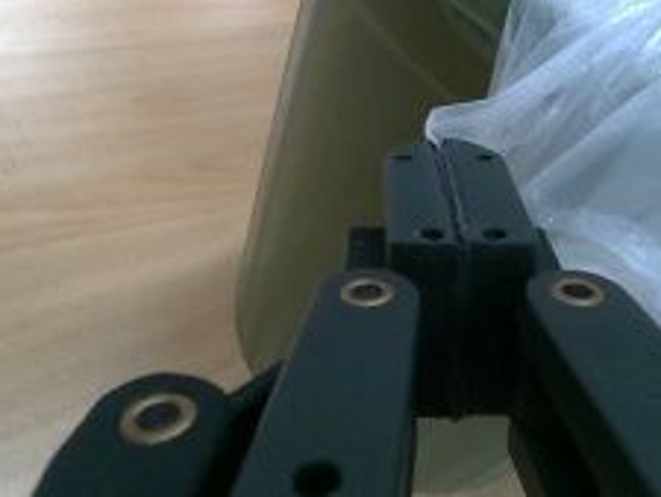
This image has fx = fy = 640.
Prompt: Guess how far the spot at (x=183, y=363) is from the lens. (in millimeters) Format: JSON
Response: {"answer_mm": 263}

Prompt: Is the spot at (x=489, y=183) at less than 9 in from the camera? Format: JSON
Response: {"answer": true}

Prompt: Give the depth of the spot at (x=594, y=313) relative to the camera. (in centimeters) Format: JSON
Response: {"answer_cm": 7.1}

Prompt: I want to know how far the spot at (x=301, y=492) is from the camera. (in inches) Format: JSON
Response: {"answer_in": 2.1}

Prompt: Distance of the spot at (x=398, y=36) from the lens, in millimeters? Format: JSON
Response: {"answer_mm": 148}

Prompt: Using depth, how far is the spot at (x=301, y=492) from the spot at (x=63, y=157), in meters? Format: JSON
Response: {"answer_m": 0.290}

